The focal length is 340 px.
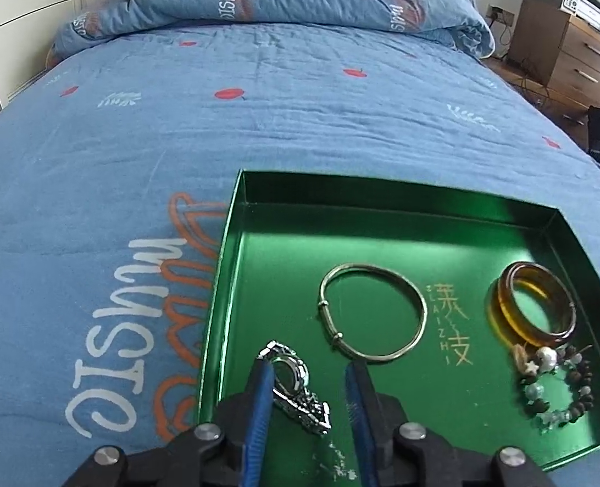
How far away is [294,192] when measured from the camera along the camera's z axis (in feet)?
0.846

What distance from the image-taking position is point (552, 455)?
133 millimetres

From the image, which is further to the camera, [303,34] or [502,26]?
[502,26]

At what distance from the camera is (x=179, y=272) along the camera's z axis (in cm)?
21.7

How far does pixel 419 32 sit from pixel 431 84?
0.570m

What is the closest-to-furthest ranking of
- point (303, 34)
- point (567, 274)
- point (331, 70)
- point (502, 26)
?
point (567, 274) → point (331, 70) → point (303, 34) → point (502, 26)

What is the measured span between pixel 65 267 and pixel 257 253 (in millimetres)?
154

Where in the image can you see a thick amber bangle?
(534, 307)

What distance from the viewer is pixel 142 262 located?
22.2 centimetres

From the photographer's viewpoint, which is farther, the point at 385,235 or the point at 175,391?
the point at 385,235

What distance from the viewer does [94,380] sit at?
159 mm

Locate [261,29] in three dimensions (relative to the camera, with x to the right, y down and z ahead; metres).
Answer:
(-0.112, -0.617, 0.822)

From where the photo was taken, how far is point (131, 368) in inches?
6.60

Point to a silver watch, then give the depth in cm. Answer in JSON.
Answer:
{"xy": [295, 395], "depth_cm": 15.3}

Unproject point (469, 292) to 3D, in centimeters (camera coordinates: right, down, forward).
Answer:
(12.2, 3.3, 21.9)

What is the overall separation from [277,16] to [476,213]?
95.5 cm

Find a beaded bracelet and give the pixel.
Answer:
(556, 392)

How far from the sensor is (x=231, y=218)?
21.1 cm

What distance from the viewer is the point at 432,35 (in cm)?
95.7

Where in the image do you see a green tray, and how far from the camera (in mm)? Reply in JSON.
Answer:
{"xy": [227, 260], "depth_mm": 198}

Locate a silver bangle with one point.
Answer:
(372, 312)

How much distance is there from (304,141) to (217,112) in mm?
129
